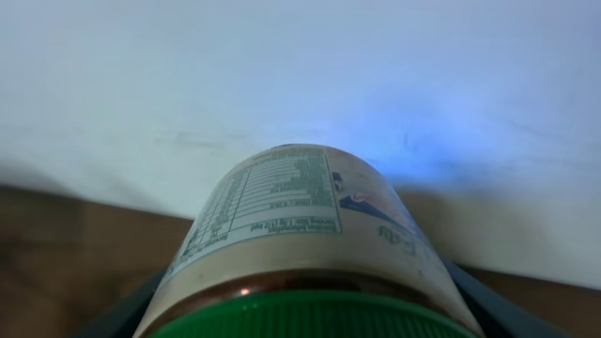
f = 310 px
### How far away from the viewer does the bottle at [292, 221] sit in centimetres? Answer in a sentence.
The bottle at [292, 221] has a depth from the camera of 6.4 cm.

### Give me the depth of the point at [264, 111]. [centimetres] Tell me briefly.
The depth of the point at [264, 111] is 24.0 cm.

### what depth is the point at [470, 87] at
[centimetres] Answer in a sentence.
The point at [470, 87] has a depth from the camera of 18.0 cm.

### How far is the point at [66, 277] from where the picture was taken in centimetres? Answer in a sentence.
From the look of it, the point at [66, 277] is 38.2 cm from the camera.

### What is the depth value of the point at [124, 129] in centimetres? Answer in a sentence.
From where the picture was taken, the point at [124, 129] is about 31.3 cm away.

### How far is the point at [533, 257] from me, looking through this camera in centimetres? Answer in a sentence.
Measured from the camera, the point at [533, 257] is 27.2 cm away.

